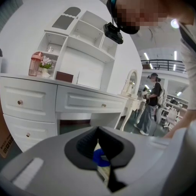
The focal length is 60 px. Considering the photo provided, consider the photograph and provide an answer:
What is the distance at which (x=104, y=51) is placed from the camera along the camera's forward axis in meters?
0.887

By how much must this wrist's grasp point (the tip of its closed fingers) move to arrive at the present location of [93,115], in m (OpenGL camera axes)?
(-0.089, -0.275, -0.968)

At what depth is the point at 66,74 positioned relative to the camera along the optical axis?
2.016 feet

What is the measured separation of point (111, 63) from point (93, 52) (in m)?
0.326

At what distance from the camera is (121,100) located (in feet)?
1.717

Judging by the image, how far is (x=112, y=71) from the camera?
81.8 cm

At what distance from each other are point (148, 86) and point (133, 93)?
15.199 ft

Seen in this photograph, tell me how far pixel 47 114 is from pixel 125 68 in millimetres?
1611

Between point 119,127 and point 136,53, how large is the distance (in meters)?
2.270

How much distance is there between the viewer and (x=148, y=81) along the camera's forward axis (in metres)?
3.963

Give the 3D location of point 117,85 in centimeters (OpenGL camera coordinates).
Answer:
(45.9, 28.0, -128.9)

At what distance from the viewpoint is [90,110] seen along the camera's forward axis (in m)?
0.376

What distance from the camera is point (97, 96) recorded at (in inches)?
14.54

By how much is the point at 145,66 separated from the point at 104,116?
5.042 m

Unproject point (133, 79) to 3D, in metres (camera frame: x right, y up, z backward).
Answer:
(1.164, 0.590, -1.662)

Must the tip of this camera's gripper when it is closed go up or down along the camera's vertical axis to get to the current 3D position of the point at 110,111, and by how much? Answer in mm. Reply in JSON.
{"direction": "down", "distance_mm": 60}

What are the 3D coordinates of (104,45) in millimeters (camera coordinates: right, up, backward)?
(128, 959, -837)

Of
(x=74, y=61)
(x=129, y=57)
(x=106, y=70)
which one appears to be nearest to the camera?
(x=74, y=61)

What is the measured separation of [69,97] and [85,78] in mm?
656

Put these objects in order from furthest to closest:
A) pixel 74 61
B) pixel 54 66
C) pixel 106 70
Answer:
pixel 106 70, pixel 74 61, pixel 54 66

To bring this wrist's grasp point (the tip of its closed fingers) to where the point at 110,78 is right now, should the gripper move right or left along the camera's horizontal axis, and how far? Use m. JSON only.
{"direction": "right", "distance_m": 0.176}

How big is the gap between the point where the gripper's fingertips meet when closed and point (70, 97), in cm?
24.0

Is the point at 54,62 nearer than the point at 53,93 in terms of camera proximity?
No

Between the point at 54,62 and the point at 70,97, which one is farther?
the point at 54,62

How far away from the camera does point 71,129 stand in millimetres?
852

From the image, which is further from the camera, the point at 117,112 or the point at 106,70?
the point at 106,70

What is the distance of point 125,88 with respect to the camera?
4.675 feet
